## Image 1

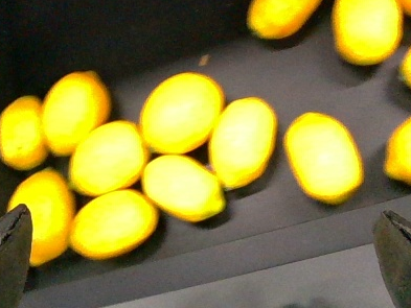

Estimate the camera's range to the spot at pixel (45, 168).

421 millimeters

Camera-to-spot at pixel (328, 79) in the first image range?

391 millimeters

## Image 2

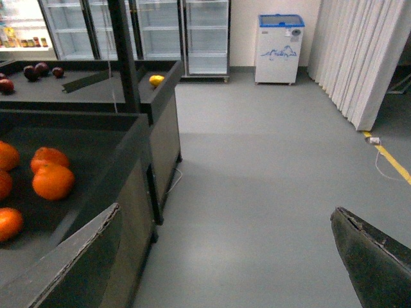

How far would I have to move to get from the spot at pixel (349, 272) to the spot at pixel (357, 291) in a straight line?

6 millimeters

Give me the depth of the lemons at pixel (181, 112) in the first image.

361 millimeters

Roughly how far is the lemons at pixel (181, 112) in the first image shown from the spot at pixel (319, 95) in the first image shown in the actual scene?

129 millimeters

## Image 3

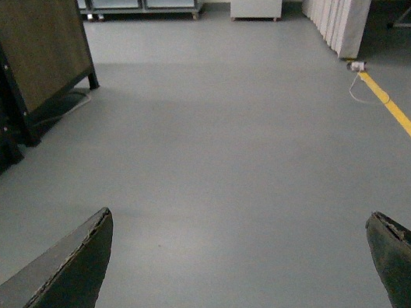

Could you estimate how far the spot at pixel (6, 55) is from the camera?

1198 millimeters

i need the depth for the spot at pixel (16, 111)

1263 millimeters

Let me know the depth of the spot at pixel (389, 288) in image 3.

88 millimeters

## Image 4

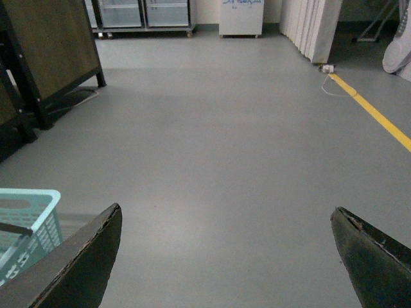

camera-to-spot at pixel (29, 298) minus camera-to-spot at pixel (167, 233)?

-721 millimeters

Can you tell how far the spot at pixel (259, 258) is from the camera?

699 millimeters

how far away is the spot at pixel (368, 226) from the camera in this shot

84 millimeters

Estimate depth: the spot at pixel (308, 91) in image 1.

392 millimeters

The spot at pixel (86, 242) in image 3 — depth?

82 millimeters

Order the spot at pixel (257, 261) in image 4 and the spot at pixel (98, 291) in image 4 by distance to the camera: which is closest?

the spot at pixel (98, 291) in image 4

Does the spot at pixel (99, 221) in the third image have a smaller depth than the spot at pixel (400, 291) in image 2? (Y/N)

N

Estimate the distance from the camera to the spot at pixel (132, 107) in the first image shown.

426 millimeters

